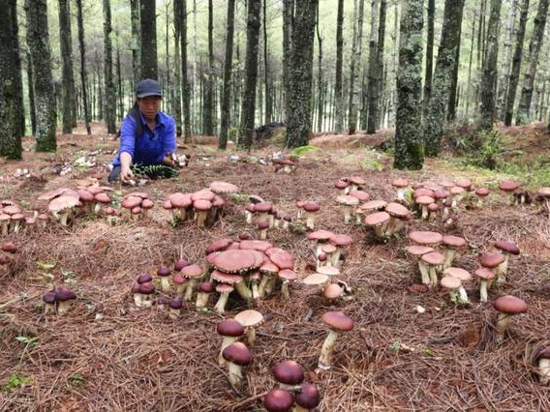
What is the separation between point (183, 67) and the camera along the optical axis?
1816cm

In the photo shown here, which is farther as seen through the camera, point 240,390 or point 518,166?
point 518,166

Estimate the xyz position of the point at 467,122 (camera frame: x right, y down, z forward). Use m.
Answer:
(7.77, -3.39, 16.65)

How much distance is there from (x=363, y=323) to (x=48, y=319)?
251 cm

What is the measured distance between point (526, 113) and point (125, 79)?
44.0m

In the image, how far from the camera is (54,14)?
97.0 feet

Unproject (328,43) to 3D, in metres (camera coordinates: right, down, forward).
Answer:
(5.15, -15.68, 39.23)

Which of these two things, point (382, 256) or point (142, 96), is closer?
point (382, 256)

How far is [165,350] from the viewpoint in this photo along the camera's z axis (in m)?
2.92

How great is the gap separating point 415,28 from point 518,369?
7090 millimetres

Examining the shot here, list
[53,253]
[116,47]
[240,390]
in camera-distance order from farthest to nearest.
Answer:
[116,47] → [53,253] → [240,390]

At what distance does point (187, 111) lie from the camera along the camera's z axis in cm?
1917

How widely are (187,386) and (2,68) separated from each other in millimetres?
10786

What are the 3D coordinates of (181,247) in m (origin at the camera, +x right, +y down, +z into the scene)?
(-1.02, 0.45, 4.41)

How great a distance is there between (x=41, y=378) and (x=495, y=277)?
3.63 metres

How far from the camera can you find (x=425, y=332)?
313 centimetres

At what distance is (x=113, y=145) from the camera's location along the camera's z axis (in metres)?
16.7

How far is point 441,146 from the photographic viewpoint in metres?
14.9

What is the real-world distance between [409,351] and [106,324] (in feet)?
7.64

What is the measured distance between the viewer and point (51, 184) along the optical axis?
25.8 feet

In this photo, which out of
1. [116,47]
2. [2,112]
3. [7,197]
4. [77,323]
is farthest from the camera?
[116,47]

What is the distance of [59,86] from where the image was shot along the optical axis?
3570 centimetres

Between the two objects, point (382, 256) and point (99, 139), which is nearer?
point (382, 256)
